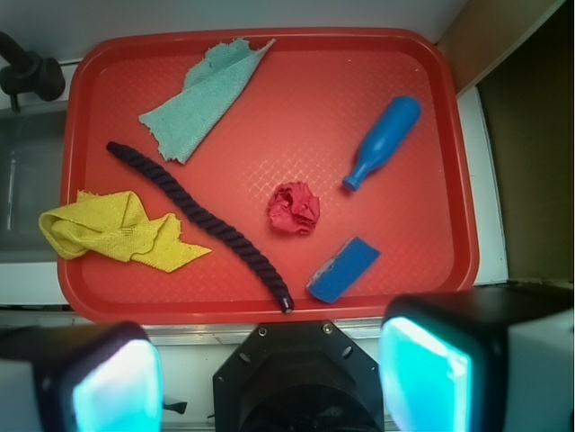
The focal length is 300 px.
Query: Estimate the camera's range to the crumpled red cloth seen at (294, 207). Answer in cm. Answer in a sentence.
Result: The distance between the camera and the crumpled red cloth seen at (294, 207) comes out to 25.6 cm.
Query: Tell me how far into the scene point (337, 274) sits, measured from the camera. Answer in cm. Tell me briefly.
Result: Point (337, 274) sits 26.5 cm from the camera.
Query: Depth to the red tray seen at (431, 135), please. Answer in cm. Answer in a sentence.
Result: The range from the camera to the red tray seen at (431, 135) is 30.2 cm.
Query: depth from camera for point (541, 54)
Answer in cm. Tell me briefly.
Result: In camera coordinates, point (541, 54) has a depth of 21.8 cm.
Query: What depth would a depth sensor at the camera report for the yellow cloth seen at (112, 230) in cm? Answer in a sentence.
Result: From the lens, the yellow cloth seen at (112, 230) is about 26.3 cm away.
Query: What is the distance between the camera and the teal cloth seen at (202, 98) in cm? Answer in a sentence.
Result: The image puts the teal cloth seen at (202, 98) at a depth of 29.7 cm.
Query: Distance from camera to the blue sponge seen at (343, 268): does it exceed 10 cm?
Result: yep
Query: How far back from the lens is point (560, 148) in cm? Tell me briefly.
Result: The z-distance from the camera to point (560, 148) is 21.9 cm.
